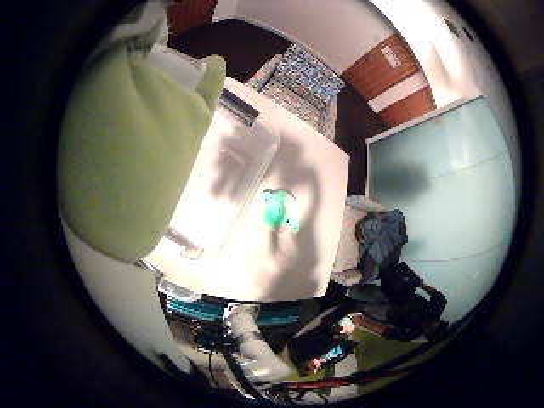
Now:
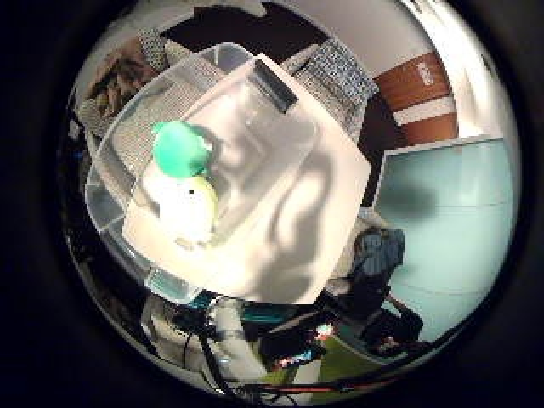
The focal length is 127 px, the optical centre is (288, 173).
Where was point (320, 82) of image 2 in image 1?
[289, 89]
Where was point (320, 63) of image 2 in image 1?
[285, 71]
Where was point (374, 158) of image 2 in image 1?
[358, 149]
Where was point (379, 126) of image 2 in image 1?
[357, 118]
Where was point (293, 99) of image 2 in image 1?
[256, 113]
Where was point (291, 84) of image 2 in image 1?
[255, 99]
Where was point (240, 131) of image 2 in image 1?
[222, 151]
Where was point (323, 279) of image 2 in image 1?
[327, 269]
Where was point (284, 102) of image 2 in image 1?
[249, 118]
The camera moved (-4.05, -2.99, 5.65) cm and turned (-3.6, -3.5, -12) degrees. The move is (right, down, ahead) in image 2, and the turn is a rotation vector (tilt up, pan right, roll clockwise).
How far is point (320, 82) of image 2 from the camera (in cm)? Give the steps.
Match in image 1: (289, 89)
Lens distortion: too large to triangulate
Estimated depth ≈ 100.1 cm
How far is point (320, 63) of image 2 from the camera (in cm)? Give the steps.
Match in image 1: (285, 71)
Lens distortion: too large to triangulate
Estimated depth ≈ 87.9 cm
